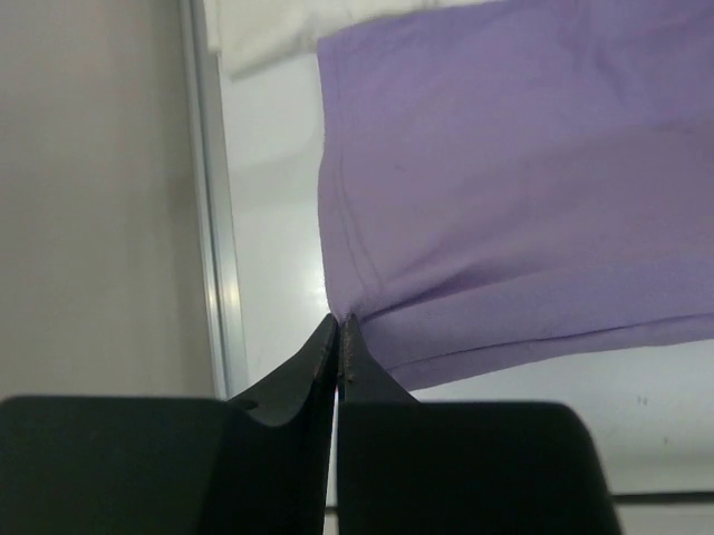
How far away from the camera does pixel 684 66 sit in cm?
38.6

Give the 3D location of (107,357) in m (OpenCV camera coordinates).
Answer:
(-0.214, 0.074, 0.373)

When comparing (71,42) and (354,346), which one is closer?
(354,346)

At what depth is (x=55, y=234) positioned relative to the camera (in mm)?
338

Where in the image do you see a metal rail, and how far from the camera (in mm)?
[212,223], 507 mm

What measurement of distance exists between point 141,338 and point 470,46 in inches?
17.14

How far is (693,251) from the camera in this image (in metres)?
0.28

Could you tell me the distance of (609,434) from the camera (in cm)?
41.0

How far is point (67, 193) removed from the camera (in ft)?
1.16

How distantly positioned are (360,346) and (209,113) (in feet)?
1.56

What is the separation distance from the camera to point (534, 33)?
423 millimetres

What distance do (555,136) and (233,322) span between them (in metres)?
0.38

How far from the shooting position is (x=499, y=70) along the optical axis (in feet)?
1.41

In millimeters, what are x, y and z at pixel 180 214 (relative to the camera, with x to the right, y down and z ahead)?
(-205, -66, 507)

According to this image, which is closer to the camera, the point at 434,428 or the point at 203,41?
the point at 434,428

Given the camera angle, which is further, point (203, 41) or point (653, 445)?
point (203, 41)

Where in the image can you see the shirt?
(502, 201)

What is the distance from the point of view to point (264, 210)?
48.4 centimetres

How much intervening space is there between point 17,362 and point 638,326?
420 mm
